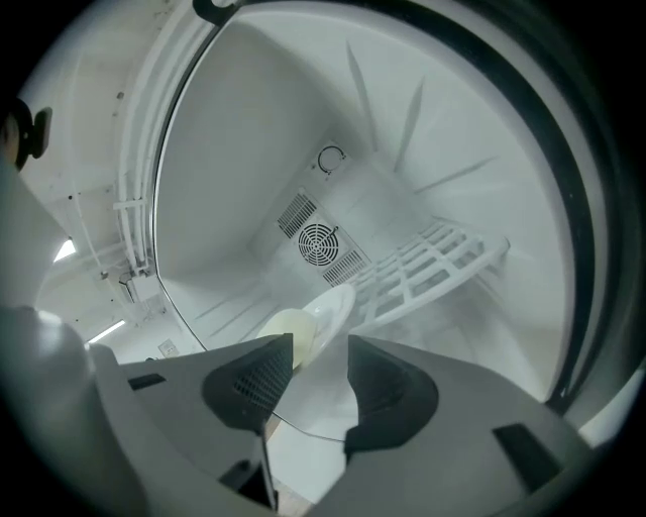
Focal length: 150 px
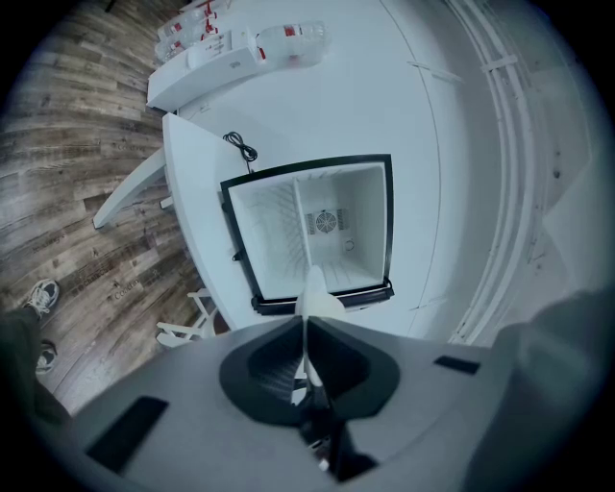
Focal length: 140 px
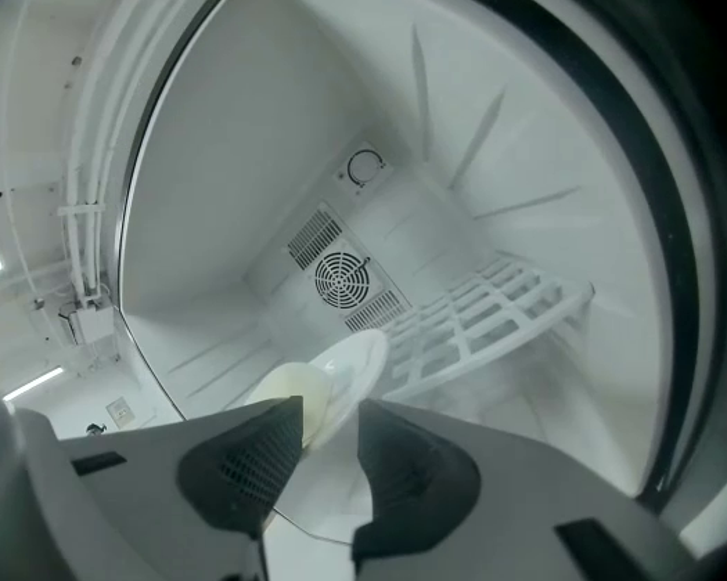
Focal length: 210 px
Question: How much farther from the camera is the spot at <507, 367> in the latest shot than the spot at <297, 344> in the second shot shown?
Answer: 153 mm.

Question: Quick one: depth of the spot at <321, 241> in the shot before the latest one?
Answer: 618 mm.

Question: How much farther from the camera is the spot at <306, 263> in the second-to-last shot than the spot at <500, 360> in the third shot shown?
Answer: 381 mm.

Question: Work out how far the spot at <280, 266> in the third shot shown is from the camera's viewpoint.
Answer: 316 mm.

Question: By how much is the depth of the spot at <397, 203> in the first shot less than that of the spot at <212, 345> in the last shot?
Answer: 40 mm.

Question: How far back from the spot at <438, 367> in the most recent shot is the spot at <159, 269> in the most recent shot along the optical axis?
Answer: 55 mm.

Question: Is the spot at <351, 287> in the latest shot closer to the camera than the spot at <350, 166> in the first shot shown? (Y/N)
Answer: N.

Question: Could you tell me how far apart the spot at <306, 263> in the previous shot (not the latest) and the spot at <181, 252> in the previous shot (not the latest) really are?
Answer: 946 mm.

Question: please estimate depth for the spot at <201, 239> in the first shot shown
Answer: 221 mm.

